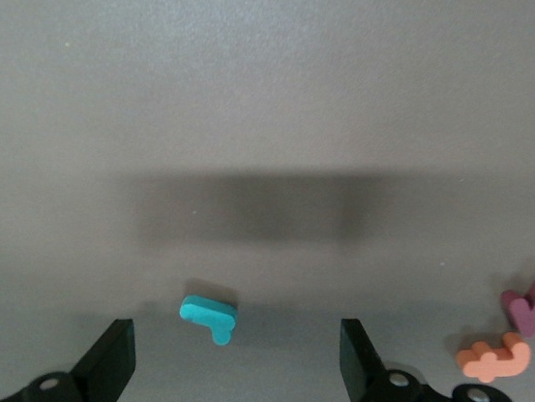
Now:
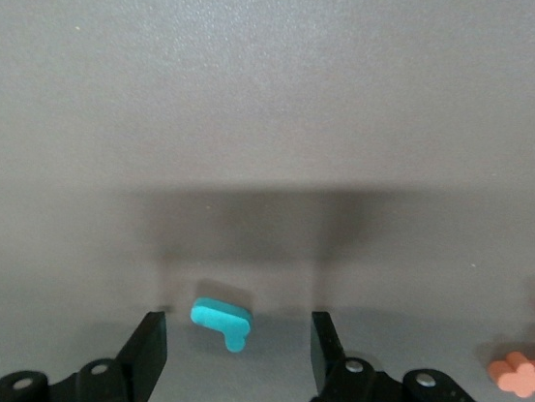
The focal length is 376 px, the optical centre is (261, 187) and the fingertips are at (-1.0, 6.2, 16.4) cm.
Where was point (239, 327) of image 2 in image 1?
[225, 323]
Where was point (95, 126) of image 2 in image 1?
[92, 118]
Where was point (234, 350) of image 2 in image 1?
[221, 343]
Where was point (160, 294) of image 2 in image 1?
[149, 286]
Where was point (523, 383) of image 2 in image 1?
[486, 369]
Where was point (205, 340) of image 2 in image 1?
[194, 334]
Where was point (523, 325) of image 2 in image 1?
[488, 318]
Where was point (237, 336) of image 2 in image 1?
[223, 331]
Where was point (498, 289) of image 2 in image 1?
[466, 285]
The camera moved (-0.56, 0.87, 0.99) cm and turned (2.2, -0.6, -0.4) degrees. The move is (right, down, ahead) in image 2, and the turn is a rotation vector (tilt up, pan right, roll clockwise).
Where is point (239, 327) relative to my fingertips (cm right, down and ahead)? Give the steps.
Same point in image 1: (225, 323)
Lens distortion: small
Without the rotation = (225, 323) rotated by (-2.2, 0.6, 0.4) degrees = (227, 339)
Disparity in x = 227 - 239 = -12 px
Pixels from centre = 227 - 261 = -34 px
Depth = (focal length * move right - pixels from centre * move ahead) / disparity = (376 * (-0.56) - (-34) * 0.99) / (-12) = (-210.56 - (-33.66)) / (-12) = -176.9 / (-12) = 14.7 cm
Right of the camera = (x - centre x) * depth / focal length = (239 - 261) * 14.7 / 376 = -0.9 cm
Down from the camera = (y - centre y) * depth / focal length = (327 - 187) * 14.7 / 376 = 5.5 cm
From the fingertips = (right, down, depth) - fingertips = (-0.9, 5.5, 14.7) - (-1.0, 6.2, 16.4) = (0.1, -0.7, -1.7) cm
Between the fingers? yes
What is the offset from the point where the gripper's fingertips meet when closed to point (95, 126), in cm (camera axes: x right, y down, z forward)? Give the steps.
Same point in image 1: (92, 118)
Lens distortion: small
Without the rotation = (92, 118) rotated by (-2.2, 0.6, 0.4) degrees = (98, 132)
Disparity in y = 132 - 126 = 6 px, too small to triangulate
Depth by eye ≈ 14.7 cm
Right of the camera = (x - centre x) * depth / focal length = (95 - 261) * 14.7 / 376 = -6.5 cm
Down from the camera = (y - centre y) * depth / focal length = (126 - 187) * 14.7 / 376 = -2.4 cm
From the fingertips = (right, down, depth) - fingertips = (-6.5, -2.4, 14.7) - (-1.0, 6.2, 16.4) = (-5.5, -8.6, -1.7) cm
Between the fingers? no
